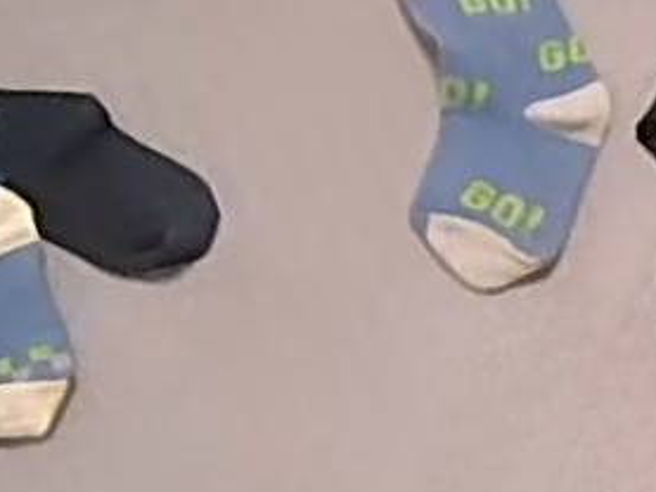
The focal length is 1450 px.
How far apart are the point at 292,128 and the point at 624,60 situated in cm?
14.9

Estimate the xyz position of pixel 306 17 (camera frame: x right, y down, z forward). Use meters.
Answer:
(-0.008, -0.102, 0.675)

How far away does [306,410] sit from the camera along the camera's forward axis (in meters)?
0.604

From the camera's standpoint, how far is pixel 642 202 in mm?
617

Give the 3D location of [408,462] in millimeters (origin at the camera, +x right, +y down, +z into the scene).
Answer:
(32, 88, 593)

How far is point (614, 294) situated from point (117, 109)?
23.3 centimetres

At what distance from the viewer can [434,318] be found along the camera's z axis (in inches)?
23.96

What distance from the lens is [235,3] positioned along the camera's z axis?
2.231ft

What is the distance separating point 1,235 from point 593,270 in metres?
0.244

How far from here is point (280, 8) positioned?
677mm

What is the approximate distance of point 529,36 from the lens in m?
0.641

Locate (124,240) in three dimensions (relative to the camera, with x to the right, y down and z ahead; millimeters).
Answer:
(-81, -2, 626)

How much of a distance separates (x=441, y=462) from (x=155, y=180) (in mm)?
168

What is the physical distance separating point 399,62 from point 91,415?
201 mm

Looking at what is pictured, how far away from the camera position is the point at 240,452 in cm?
60.2

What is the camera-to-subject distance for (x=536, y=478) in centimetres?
58.2

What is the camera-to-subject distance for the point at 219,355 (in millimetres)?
618
